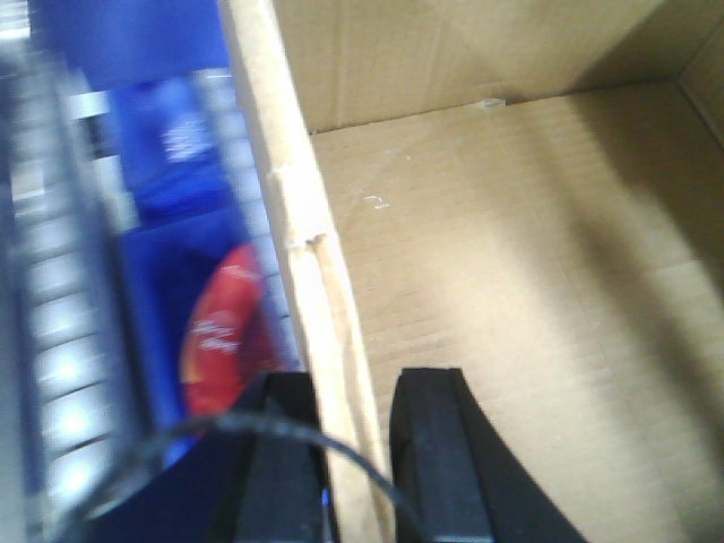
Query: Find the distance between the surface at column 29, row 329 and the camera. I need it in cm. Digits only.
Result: 38.0
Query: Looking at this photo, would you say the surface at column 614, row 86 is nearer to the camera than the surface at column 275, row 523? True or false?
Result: False.
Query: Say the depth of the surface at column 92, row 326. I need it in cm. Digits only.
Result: 39.9
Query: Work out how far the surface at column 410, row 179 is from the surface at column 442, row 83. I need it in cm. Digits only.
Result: 6.1
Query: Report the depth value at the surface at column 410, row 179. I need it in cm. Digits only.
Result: 34.4
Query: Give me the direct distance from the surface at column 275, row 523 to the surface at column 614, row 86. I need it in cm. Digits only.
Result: 39.5
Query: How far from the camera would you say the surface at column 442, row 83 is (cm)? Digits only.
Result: 33.9
